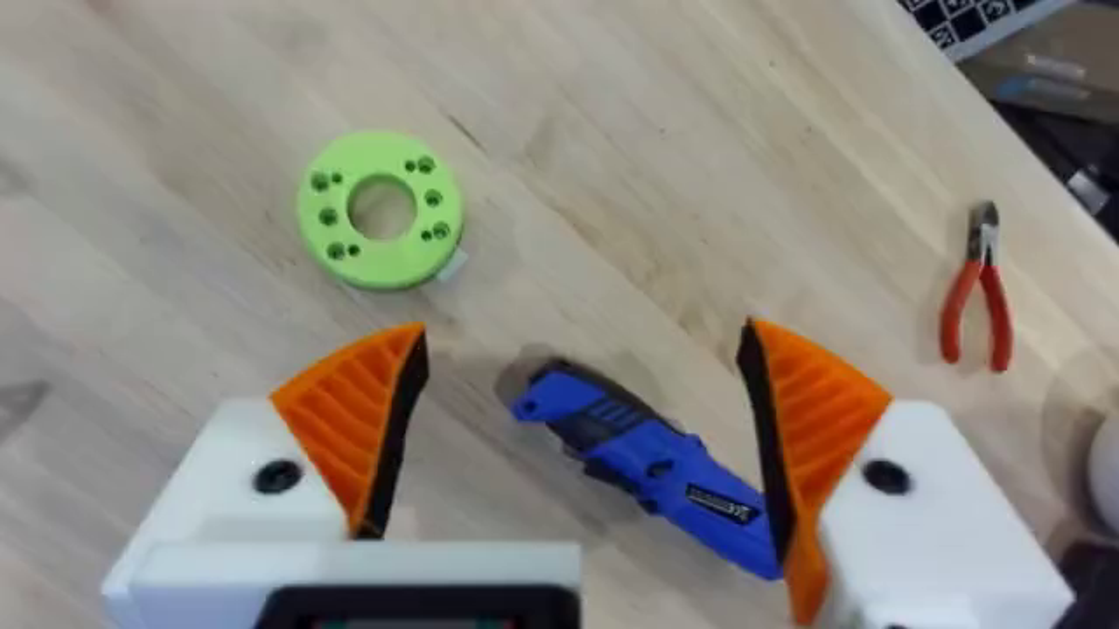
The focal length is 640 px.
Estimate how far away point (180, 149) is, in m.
0.348
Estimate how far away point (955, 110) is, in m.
0.502
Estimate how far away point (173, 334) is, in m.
0.342
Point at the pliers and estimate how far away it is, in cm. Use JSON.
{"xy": [976, 287], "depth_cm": 49.4}
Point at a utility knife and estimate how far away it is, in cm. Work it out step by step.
Position in the image: (647, 463)
Endpoints: (638, 503), (684, 434)
Size in pixels = √((684 - 638)² + (503 - 434)²) = 83 px
True size ≈ 5.0 cm
Depth = focal length · true size / size in pixels = 640 · 5.0 / 83 = 38.6 cm
